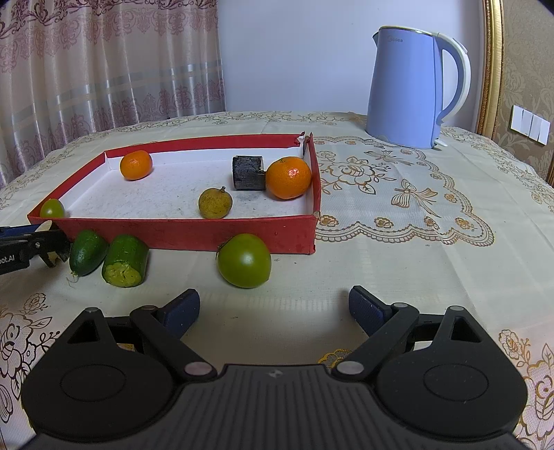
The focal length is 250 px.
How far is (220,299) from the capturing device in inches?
6.47

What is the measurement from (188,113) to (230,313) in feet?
4.25

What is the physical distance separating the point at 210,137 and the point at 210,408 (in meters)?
0.34

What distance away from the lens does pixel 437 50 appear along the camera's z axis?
0.31 m

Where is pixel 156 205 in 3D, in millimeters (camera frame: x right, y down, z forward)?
(-127, -27, 260)

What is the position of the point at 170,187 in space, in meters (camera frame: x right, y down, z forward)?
(-0.122, -0.050, 0.288)

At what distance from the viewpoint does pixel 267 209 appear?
24.6cm

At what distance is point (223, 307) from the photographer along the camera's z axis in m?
0.16

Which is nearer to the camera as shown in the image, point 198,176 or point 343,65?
point 198,176

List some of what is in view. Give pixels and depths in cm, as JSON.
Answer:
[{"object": "cloth", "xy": [416, 260], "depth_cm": 18.5}, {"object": "kettle", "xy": [405, 90], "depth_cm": 37.0}]

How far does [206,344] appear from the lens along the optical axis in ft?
0.45

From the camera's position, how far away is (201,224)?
177mm

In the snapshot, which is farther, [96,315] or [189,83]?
[189,83]

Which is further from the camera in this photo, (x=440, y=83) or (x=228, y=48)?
(x=228, y=48)

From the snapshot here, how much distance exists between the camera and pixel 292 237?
18.5cm

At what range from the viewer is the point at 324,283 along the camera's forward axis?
6.81 inches

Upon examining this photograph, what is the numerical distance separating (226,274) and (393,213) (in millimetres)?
173

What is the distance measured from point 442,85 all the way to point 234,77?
111.7 centimetres
